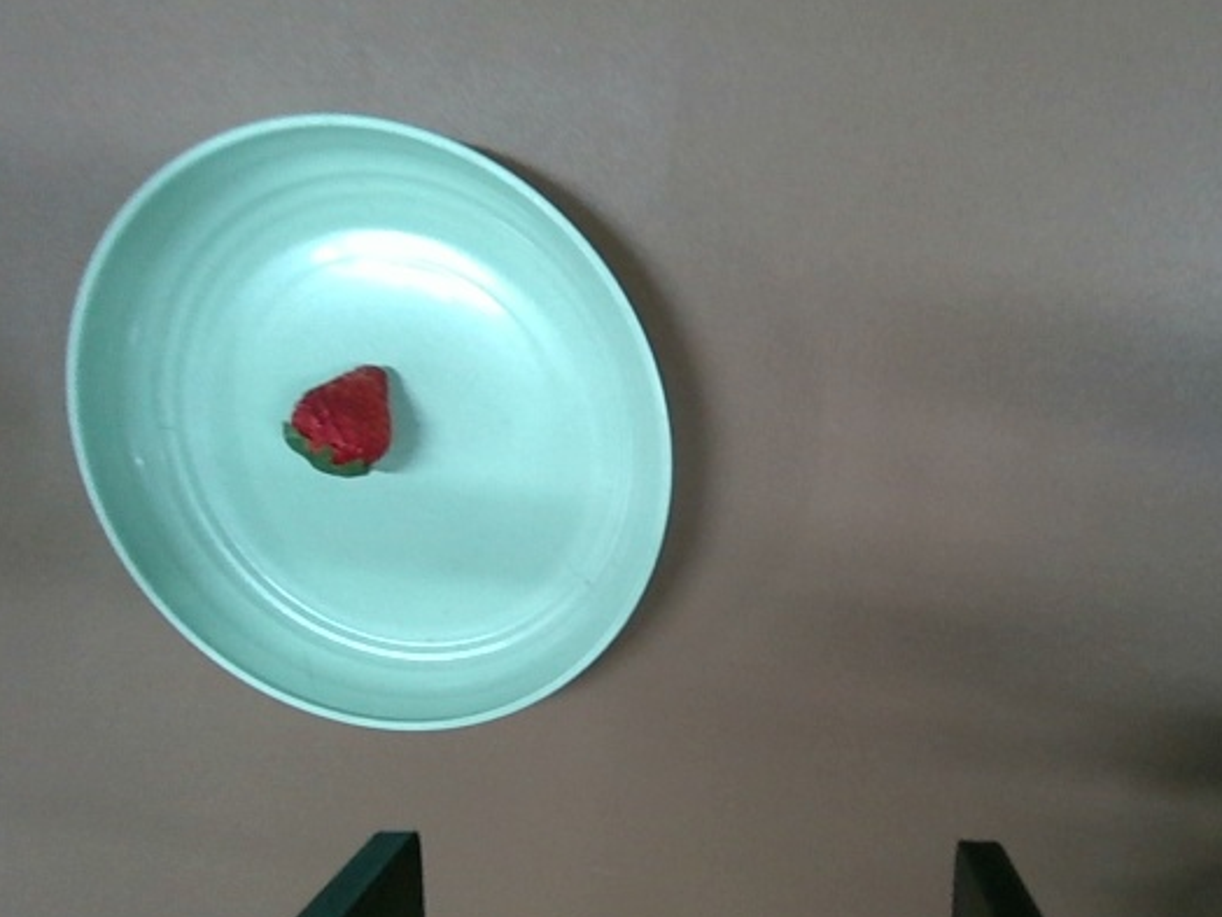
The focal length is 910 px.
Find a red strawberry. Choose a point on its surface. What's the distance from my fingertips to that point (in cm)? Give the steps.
Where the fingertips would meet: at (689, 890), depth ≈ 16.4 cm
Red strawberry: at (336, 428), depth ≈ 28.1 cm
Ahead = object depth - fingertip depth = 28.1 - 16.4 = 11.7 cm
Right of the fingertips ≈ -11.8 cm
Down from the fingertips ≈ -10.0 cm
Distance = √(ahead² + right² + down²) = √(11.7² + (-11.8)² + (-10.0)²) = 19.4 cm
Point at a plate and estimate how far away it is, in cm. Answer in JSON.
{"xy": [430, 591], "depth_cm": 32.3}
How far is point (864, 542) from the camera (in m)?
0.309
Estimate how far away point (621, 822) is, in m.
0.351
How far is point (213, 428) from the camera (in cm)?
31.0
